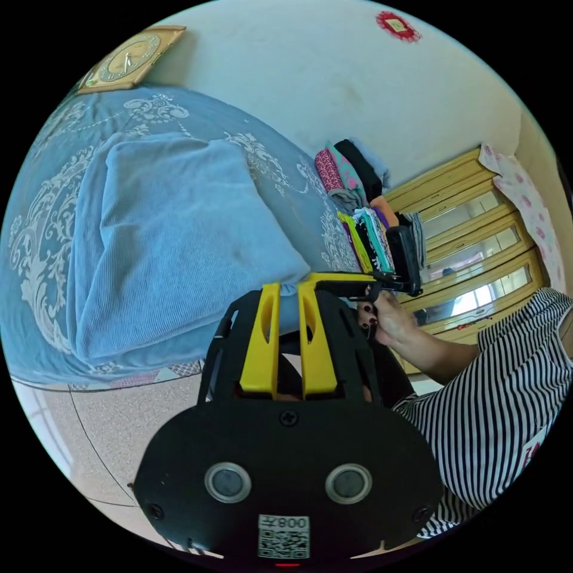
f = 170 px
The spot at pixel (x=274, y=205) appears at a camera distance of 22.6in.
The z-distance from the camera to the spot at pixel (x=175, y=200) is 10.9in.
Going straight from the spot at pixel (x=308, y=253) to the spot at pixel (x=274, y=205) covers 8.7in.
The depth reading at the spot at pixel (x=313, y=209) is 32.4in.
